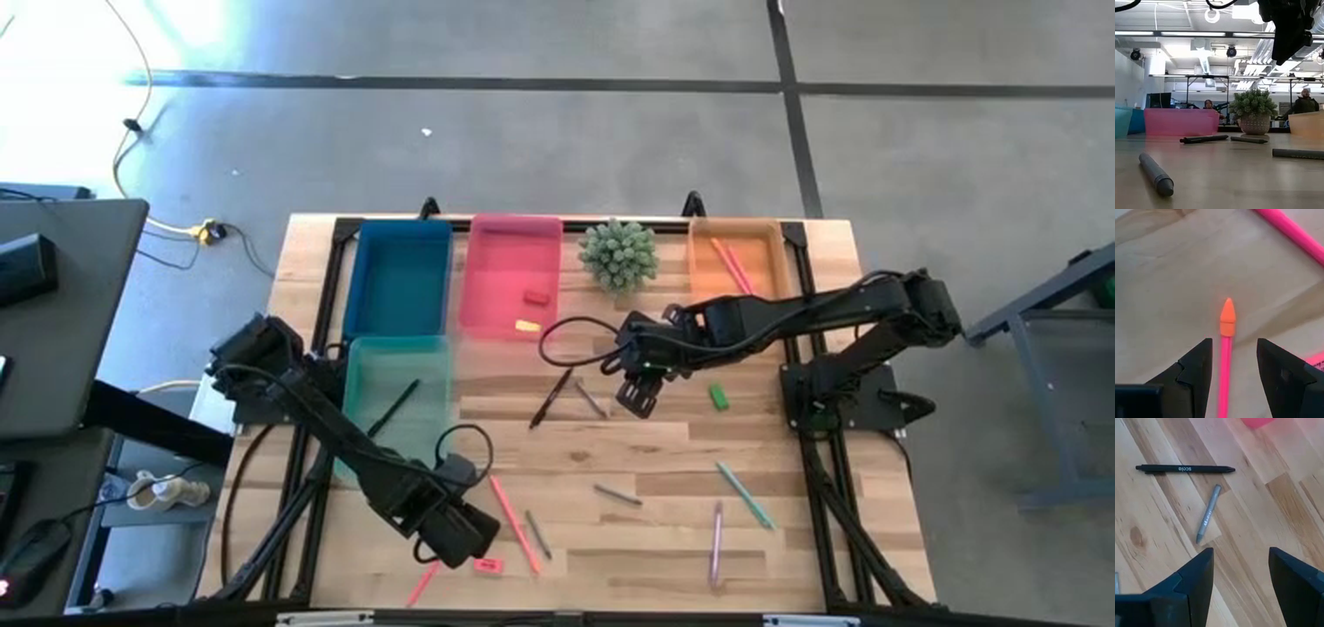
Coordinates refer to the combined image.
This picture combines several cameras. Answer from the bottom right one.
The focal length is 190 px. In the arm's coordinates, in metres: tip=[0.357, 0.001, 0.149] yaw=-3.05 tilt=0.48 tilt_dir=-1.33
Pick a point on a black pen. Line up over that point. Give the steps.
Black pen: at (1185, 469)
Where the gripper would land: (1242, 549)
Offset right in the picture ≈ -0.081 m
Offset up in the picture ≈ 0.114 m
Picture right, in the arm's axes = (cos(yaw), sin(yaw)) = (cos(-3.05), sin(-3.05)) = (-0.996, -0.091)
Picture up, in the arm's axes = (-sin(yaw), cos(yaw)) = (0.091, -0.996)
Move = offset right × picture right + offset up × picture up = -0.081 × (-0.996, -0.091) + 0.114 × (0.091, -0.996) = (0.091, -0.106) m
New position = tip + move = (0.357, 0.001) + (0.091, -0.106) = (0.448, -0.105) m
Length of the move = √(0.091² + (-0.106)²) = 0.140 m
Already lined up (within 0.02 m)? 0.140 ≥ 0.02, so no
